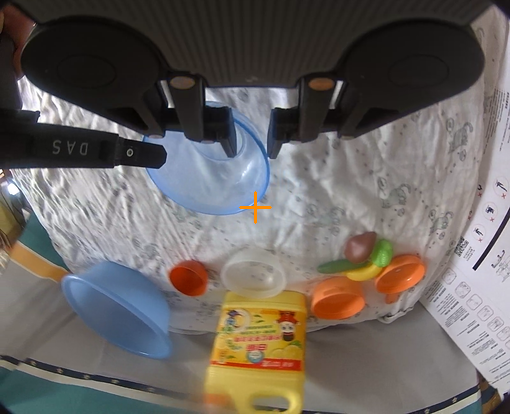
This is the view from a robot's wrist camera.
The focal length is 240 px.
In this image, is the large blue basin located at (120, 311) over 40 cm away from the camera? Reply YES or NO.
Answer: YES
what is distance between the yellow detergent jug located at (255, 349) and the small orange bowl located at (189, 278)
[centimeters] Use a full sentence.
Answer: Measured in 3D, the distance from the yellow detergent jug located at (255, 349) to the small orange bowl located at (189, 278) is 16.1 cm.
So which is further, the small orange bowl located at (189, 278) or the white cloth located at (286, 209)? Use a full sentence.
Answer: As for the small orange bowl located at (189, 278) and the white cloth located at (286, 209), the farther away is the small orange bowl.
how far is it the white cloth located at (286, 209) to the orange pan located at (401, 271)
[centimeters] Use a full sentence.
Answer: The distance from the white cloth located at (286, 209) to the orange pan located at (401, 271) is 24.2 cm.
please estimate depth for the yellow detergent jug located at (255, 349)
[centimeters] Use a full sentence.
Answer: The yellow detergent jug located at (255, 349) appears at a camera distance of 31.4 cm.
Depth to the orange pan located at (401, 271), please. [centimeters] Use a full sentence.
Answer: The orange pan located at (401, 271) sits 33.8 cm from the camera.
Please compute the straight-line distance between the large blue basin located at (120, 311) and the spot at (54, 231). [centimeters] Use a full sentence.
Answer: Measured in 3D, the distance from the large blue basin located at (120, 311) to the spot at (54, 231) is 26.3 cm.
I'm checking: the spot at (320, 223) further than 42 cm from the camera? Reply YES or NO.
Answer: NO
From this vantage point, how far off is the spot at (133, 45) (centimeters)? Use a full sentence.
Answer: By my estimate, the spot at (133, 45) is 4.1 cm from the camera.
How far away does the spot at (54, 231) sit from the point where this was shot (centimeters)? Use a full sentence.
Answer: The distance from the camera to the spot at (54, 231) is 39.3 cm.
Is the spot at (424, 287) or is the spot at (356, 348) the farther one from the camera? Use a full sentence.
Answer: Looking at the spot at (424, 287) and the spot at (356, 348), the one further back is the spot at (356, 348).
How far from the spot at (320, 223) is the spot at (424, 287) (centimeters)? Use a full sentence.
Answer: Between the spot at (424, 287) and the spot at (320, 223), the distance is 28.6 cm.
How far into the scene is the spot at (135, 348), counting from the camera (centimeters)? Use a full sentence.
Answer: The depth of the spot at (135, 348) is 44.5 cm.
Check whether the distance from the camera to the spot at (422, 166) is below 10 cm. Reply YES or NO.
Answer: NO
